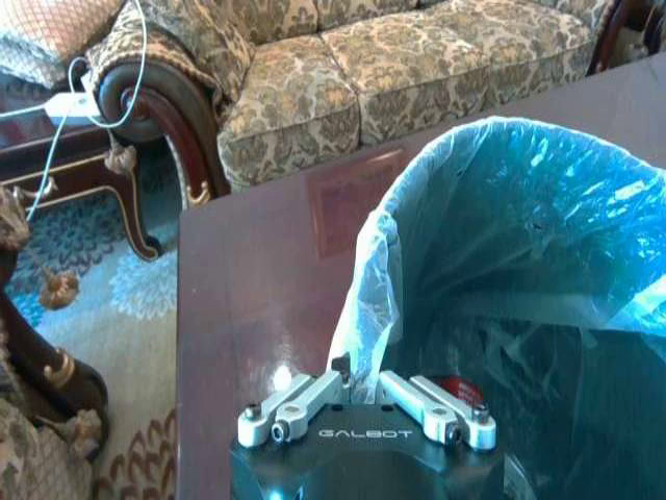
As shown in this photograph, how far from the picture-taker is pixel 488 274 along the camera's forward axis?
312mm

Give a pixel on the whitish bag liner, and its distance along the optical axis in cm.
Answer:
(367,314), 19.4 cm

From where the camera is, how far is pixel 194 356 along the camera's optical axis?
0.580 metres

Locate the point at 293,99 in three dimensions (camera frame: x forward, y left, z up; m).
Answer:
(1.205, 0.157, 0.405)

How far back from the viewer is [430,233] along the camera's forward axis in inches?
11.31

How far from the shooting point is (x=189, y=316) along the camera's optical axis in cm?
63.5

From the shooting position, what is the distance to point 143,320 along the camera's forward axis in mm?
1292

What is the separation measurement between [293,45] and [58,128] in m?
0.909

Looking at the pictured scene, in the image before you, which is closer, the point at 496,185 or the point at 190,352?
the point at 496,185

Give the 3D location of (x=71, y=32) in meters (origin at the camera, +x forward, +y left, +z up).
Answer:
(1.223, 0.971, 0.594)

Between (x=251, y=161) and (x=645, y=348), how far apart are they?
1142 millimetres

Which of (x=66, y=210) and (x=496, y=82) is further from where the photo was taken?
(x=66, y=210)

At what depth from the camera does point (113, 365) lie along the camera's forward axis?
1.205m

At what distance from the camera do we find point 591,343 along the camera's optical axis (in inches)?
10.46

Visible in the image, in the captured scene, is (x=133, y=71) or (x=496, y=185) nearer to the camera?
(x=496, y=185)

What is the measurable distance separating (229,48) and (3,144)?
0.782m

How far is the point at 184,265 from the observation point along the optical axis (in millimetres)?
723

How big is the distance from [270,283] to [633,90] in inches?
44.51
